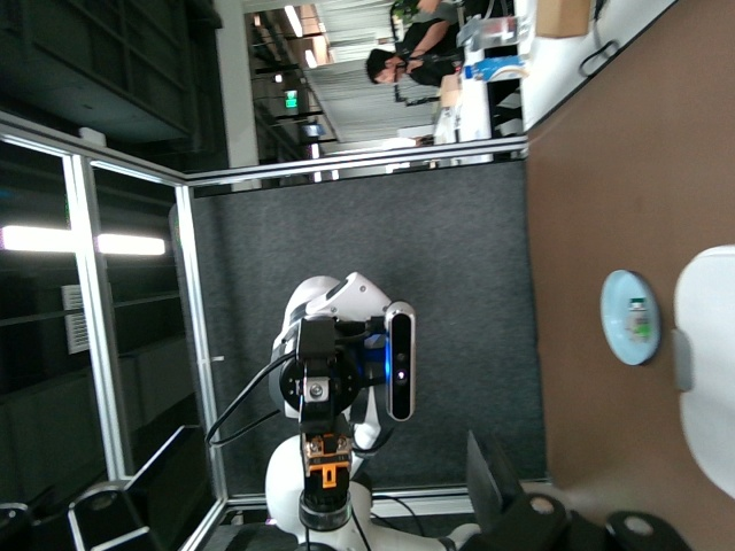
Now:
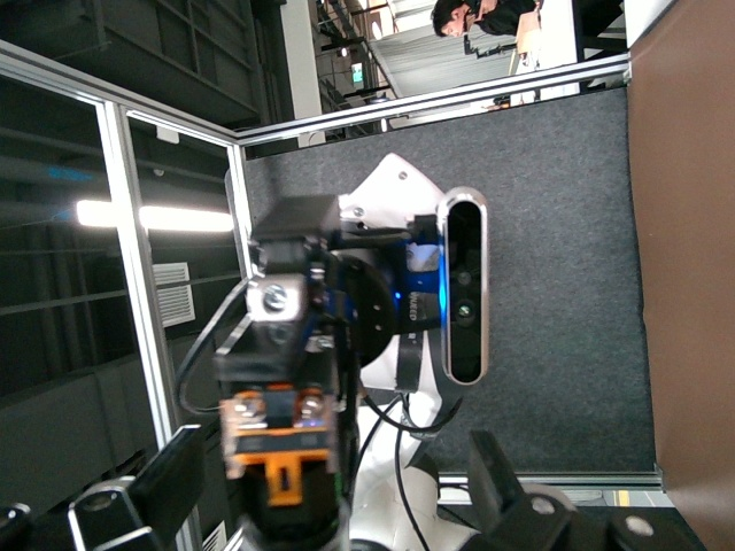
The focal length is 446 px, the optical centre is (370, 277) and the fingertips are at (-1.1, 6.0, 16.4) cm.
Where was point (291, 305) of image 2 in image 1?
[324, 393]
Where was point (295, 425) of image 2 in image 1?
[336, 452]
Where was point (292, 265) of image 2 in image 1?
[321, 372]
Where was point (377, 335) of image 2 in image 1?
[350, 394]
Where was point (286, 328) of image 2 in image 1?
[325, 405]
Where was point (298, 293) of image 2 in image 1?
[327, 387]
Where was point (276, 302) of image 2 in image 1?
[316, 392]
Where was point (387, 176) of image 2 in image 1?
[352, 289]
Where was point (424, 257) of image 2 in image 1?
[375, 339]
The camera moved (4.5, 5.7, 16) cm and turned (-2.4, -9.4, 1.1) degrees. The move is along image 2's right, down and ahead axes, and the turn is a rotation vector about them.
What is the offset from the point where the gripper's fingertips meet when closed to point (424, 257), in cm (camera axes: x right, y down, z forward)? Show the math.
Match in image 1: (375, 339)
Lens distortion: small
Without the rotation = (375, 339) rotated by (2.4, 9.4, -1.1) degrees = (450, 320)
Parallax in y = 320 - 257 = 63 px
Pixels from centre = 320 - 277 = 43 px
Depth = (focal length * move down - pixels from centre * move ahead) / parallax = (446 * 5.7 - 43 * 16) / 63 = (2542.2 - 688) / 63 = 1854.2 / 63 = 29.4 cm
Right of the camera = (x - centre x) * depth / focal length = (424 - 370) * 29.4 / 446 = 3.6 cm
Down from the camera = (y - centre y) * depth / focal length = (257 - 277) * 29.4 / 446 = -1.3 cm
From the fingertips = (right, down, depth) - fingertips = (3.6, -1.3, 29.4) - (-1.1, 6.0, 16.4) = (4.7, -7.3, 13.0) cm
Between the fingers? no
